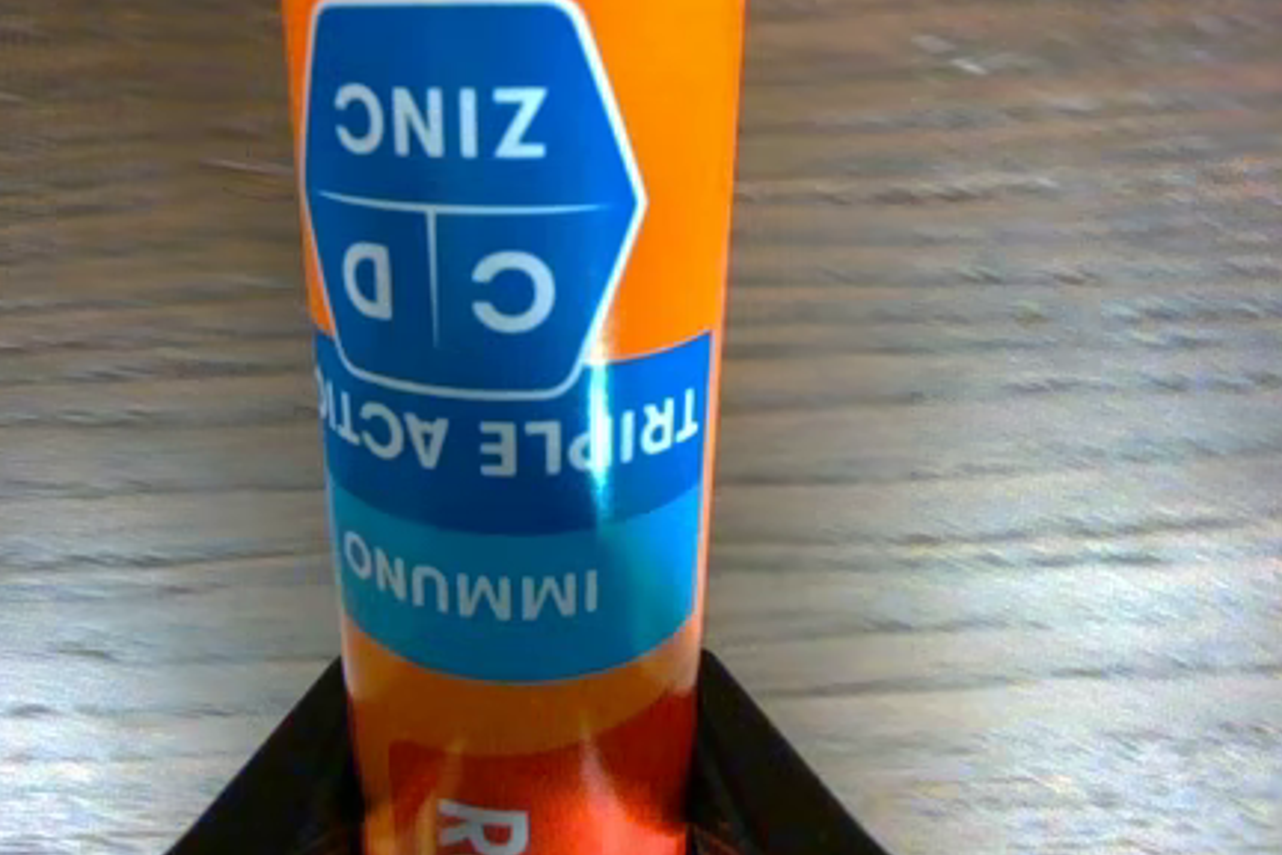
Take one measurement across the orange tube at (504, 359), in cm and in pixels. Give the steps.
Real size ~ 2.7 cm
Edge pixels: (319, 359), (716, 359)
Size in pixels = 716 - 319 = 397 px
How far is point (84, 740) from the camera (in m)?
0.102
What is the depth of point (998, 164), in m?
0.080
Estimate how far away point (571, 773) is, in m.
0.068
